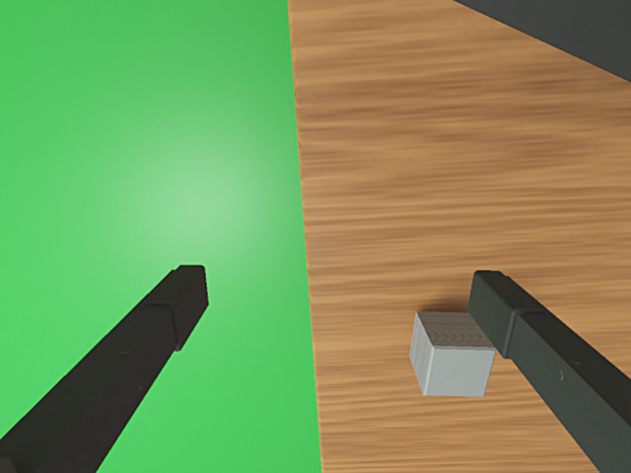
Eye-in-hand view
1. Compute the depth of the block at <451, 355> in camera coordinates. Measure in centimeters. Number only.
18.1
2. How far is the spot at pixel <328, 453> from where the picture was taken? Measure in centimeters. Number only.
25.8
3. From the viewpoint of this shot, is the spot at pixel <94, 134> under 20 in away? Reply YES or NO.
NO
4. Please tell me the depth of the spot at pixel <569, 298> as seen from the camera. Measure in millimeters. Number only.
206
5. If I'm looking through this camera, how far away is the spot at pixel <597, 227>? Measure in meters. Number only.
0.190
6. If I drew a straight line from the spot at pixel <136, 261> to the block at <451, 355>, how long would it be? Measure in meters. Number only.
0.928
